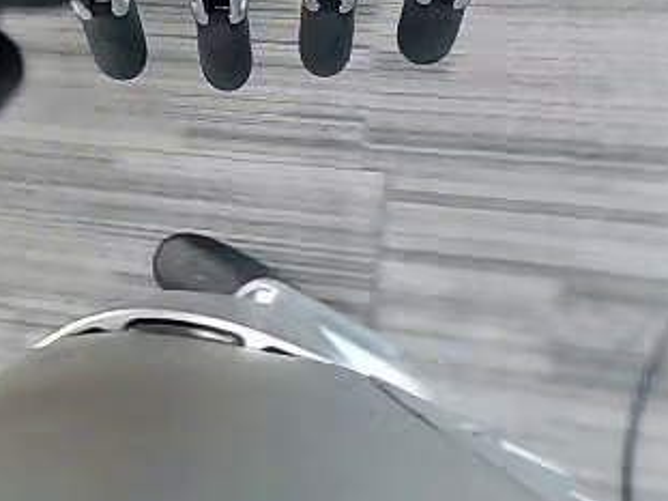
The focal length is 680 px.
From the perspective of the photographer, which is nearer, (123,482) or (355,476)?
(123,482)

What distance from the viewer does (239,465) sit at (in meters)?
0.144

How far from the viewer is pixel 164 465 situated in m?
0.138

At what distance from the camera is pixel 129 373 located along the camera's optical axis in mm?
162

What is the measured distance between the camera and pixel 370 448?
16.3cm

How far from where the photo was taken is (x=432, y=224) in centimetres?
63.1

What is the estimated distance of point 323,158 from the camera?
642 mm

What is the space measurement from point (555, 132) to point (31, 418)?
0.568 metres

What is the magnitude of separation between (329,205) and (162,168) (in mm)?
170

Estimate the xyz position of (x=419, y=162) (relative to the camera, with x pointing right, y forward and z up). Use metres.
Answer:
(0.075, 0.635, 0.080)

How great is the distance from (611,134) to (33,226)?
54.3cm

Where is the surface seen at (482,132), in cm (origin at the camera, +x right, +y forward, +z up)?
(12.8, 63.4, 10.6)

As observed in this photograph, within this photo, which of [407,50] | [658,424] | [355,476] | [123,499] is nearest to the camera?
[123,499]

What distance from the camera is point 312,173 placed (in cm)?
64.2

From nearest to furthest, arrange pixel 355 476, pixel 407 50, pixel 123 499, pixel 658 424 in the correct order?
pixel 123 499
pixel 355 476
pixel 407 50
pixel 658 424

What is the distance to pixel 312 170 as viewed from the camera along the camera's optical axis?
64.2cm

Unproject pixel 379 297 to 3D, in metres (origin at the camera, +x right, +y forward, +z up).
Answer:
(0.038, 0.630, -0.042)

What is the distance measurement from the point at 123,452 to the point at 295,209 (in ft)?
1.669

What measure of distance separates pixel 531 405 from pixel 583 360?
0.184ft

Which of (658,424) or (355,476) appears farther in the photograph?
(658,424)

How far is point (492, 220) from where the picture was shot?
62.8 cm

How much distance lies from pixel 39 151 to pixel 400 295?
391 mm

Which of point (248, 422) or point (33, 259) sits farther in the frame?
point (33, 259)
